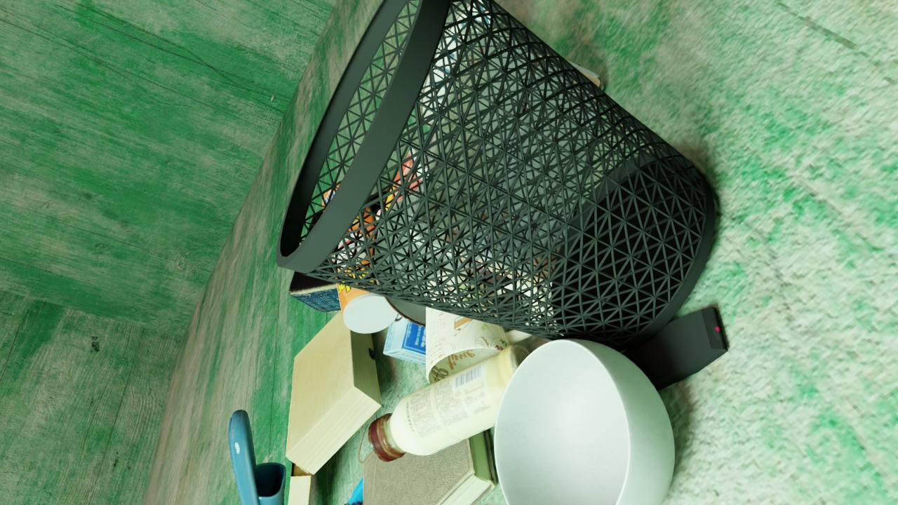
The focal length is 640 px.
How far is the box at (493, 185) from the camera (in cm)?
58.9
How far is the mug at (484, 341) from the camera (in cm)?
60.2
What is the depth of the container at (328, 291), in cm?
91.8
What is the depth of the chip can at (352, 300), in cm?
79.4
